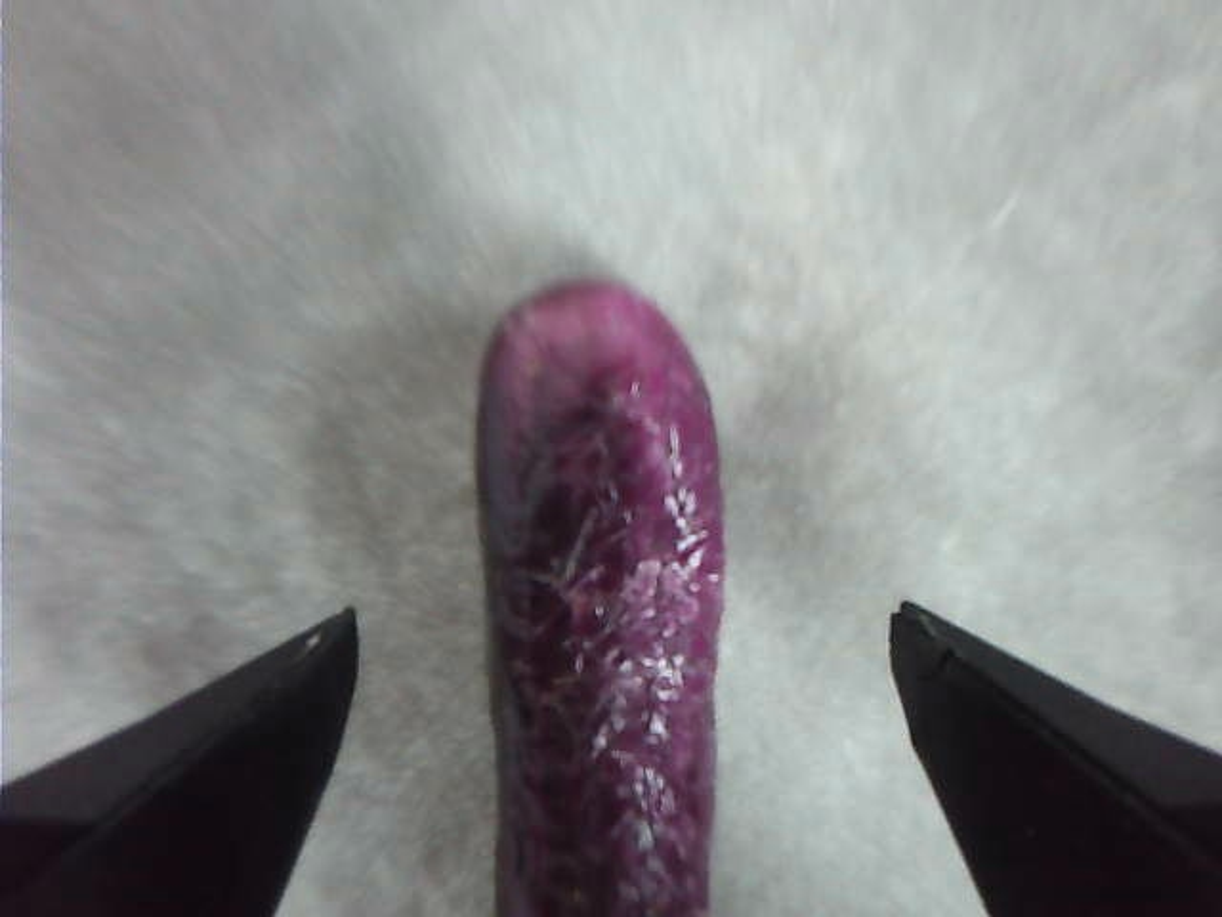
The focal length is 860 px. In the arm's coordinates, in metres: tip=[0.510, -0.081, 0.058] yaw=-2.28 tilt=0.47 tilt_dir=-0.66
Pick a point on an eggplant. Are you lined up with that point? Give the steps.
Eggplant: pixel (602, 612)
Where the gripper would land: (626, 631)
Error right in the image: about -0.004 m
Error up in the image: about 0.003 m
Image right, in the arm's axes = (cos(yaw), sin(yaw)) = (cos(-2.28), sin(-2.28)) = (-0.651, -0.759)
Image up, in the arm's axes = (-sin(yaw), cos(yaw)) = (0.759, -0.651)
Move = error right * image right + error up * image up = -0.004 * (-0.651, -0.759) + 0.003 * (0.759, -0.651) = (0.005, 0.001) m
Target = tip + move = (0.510, -0.081) + (0.005, 0.001) = (0.515, -0.080) m
Distance to move = sqrt(0.005^2 + 0.001^2) = 0.005 m
Lined up (within 0.02 m)? 0.005 < 0.02, so yes
